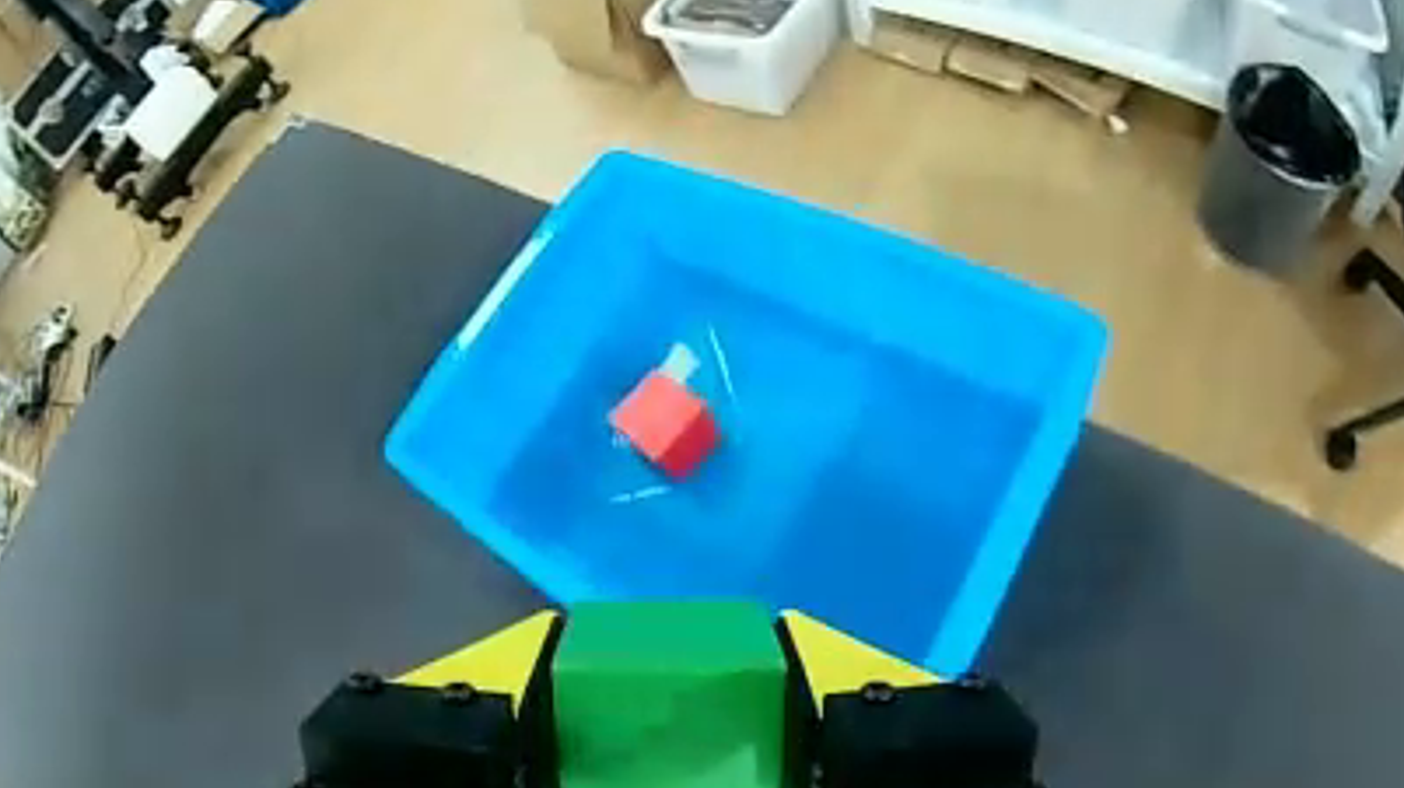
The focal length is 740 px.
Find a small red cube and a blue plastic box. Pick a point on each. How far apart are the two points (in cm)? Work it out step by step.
Small red cube: pixel (666, 422), depth ~ 29.2 cm
Blue plastic box: pixel (894, 386), depth ~ 30.4 cm
Gap across the image ~ 9.5 cm
Depth gap = 30.4 - 29.2 = 1.2 cm
Straight-line distance = sqrt(gap across the image**2 + depth gap**2) = sqrt(9.5**2 + 1.2**2) = 9.6 cm
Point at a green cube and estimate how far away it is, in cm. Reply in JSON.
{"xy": [666, 684], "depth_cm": 9.5}
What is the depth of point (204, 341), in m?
0.45
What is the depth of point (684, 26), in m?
1.36
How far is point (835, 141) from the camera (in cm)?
134.3
